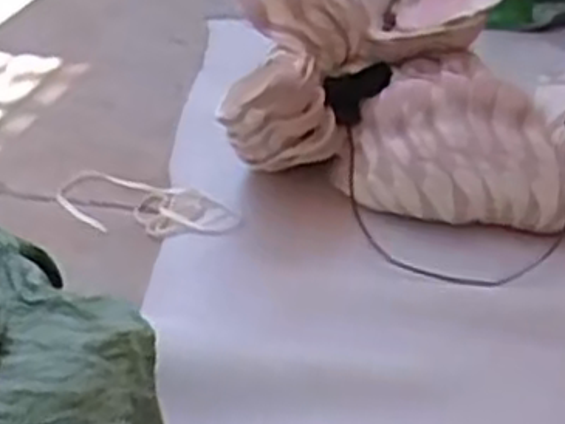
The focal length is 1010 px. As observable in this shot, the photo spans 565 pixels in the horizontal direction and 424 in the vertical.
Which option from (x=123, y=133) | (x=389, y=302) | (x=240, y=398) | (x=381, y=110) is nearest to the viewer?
(x=240, y=398)

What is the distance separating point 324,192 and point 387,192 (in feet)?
0.370

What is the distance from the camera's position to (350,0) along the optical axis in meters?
1.480

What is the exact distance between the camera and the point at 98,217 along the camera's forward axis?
145.0cm

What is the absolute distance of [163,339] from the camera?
114.7cm

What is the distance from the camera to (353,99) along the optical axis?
1414 mm

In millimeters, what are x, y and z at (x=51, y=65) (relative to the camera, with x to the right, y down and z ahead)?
(-423, -271, 1928)

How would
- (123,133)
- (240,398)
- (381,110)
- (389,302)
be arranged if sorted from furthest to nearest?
(123,133)
(381,110)
(389,302)
(240,398)

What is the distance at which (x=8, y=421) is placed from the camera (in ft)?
1.942

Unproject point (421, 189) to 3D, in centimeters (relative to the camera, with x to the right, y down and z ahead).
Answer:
(18.7, -3.0, 134.2)

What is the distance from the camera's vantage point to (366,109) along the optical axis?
137.6 cm

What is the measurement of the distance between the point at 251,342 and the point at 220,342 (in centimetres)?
3.5

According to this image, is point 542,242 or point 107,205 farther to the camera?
point 107,205

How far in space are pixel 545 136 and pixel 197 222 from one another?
487mm

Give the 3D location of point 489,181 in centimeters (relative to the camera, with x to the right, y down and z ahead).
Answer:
(26.9, -3.9, 129.0)

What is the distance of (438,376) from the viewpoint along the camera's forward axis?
108.5cm

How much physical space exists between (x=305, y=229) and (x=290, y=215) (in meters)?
0.032

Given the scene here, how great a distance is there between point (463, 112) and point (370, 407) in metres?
0.448

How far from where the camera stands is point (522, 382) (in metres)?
1.077

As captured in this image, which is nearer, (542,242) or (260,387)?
(260,387)

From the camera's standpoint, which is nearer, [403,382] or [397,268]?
[403,382]

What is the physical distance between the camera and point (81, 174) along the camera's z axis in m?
1.529

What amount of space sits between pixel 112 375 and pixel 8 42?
143.7 cm
